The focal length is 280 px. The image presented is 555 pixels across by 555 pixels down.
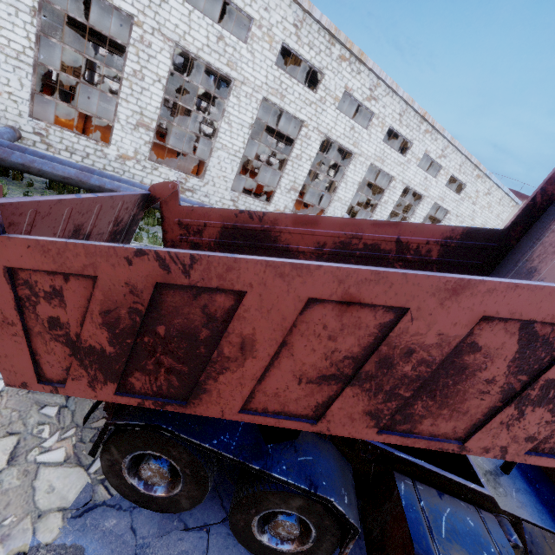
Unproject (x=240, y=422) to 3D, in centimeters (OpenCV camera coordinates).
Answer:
(-41, 163, 312)

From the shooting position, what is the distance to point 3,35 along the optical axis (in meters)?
9.95

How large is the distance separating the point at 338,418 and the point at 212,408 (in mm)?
1069

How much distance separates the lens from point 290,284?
6.35 feet

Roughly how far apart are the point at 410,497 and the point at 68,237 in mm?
5231

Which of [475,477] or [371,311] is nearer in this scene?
[371,311]

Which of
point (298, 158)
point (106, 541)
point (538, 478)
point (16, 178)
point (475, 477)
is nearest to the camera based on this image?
point (106, 541)

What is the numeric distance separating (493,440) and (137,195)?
529cm

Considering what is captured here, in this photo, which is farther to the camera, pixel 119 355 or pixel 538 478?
pixel 538 478

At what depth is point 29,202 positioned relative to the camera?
2.79 m

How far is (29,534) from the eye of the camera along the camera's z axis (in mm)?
2727

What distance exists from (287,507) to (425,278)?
283 centimetres

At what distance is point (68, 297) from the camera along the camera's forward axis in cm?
223

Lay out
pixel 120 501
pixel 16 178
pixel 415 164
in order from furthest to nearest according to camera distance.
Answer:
1. pixel 415 164
2. pixel 16 178
3. pixel 120 501

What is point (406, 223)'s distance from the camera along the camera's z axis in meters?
4.57

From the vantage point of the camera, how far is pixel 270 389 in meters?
2.29

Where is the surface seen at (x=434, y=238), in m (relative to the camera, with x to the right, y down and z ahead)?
(2.60, -0.65, 4.59)

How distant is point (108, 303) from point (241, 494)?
99.2 inches

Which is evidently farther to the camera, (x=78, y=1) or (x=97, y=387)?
(x=78, y=1)

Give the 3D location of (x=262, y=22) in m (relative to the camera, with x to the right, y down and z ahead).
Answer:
(-0.71, -11.89, 12.97)

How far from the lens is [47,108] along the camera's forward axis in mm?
13492

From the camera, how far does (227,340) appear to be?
215 cm

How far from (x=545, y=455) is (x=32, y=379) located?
4.35 meters
